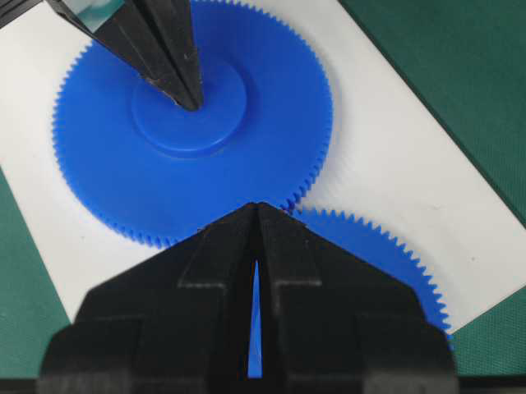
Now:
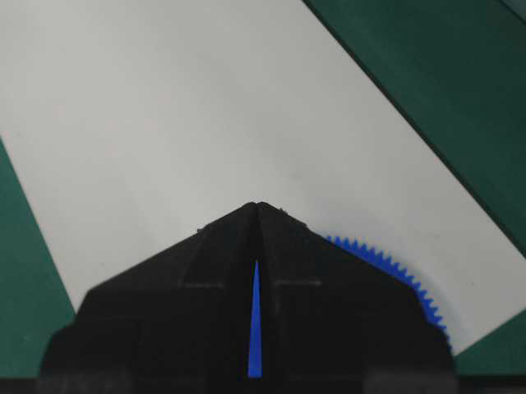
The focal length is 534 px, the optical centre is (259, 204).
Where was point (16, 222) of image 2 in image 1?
out of view
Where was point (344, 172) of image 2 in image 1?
[341, 140]
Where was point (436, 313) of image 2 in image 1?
[435, 291]
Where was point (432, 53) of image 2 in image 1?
[435, 12]
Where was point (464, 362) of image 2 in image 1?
[463, 339]
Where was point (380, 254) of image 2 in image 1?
[378, 228]
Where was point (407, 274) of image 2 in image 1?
[405, 250]
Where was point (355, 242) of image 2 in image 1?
[352, 216]
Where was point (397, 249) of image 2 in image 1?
[396, 222]
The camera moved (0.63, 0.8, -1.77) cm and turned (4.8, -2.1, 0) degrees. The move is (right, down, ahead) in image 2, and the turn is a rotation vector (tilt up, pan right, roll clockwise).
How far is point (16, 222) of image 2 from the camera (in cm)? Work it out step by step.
In image 1: out of view, so can't triangulate
Estimated depth ≈ 32.6 cm
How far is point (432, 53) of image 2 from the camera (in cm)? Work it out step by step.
In image 1: (435, 12)
Lens distortion: small
Corrected for the turn = (435, 12) rotated by (-4.8, 2.1, 0) degrees = (452, 59)
Parallax in x = 452 - 432 = 20 px
Pixels from centre = 452 - 259 = 193 px
Depth = (focal length × move right - pixels from centre × move ahead) / parallax = (534 × 0.63 - 193 × (-1.77)) / 20 = (336.42 - (-341.61)) / 20 = 678.03 / 20 = 33.9 cm
